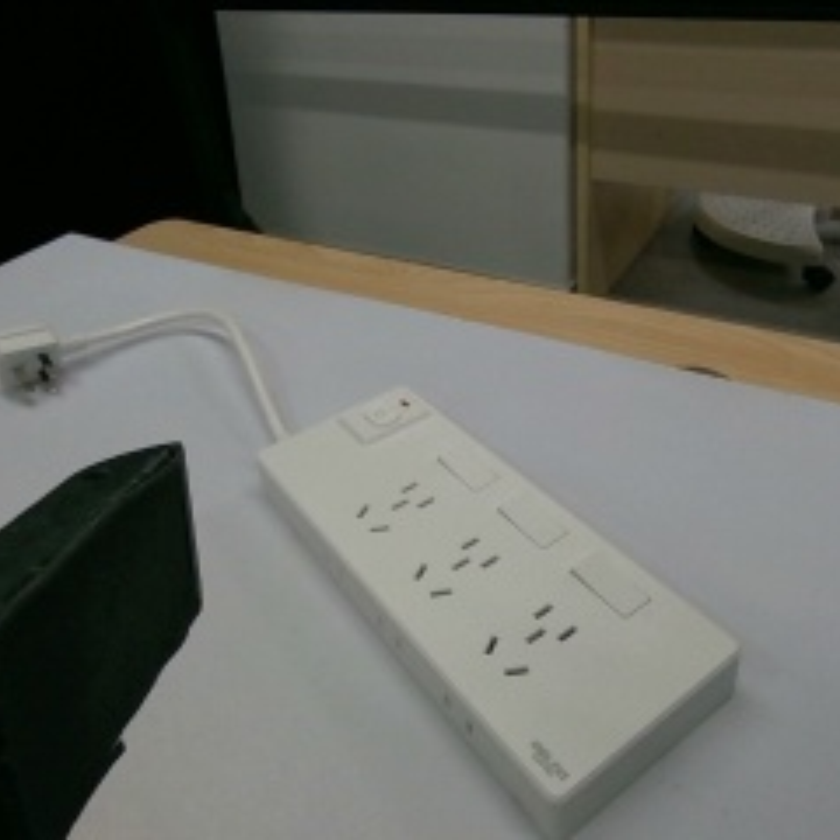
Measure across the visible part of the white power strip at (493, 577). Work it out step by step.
Actual span ≈ 8.7 cm
Edges: (401, 658), (567, 513)
Span in the image = √((567 − 401)² + (658 − 513)²) = 220 px
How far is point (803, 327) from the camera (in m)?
1.662
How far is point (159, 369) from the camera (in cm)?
47.3
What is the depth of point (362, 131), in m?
1.686
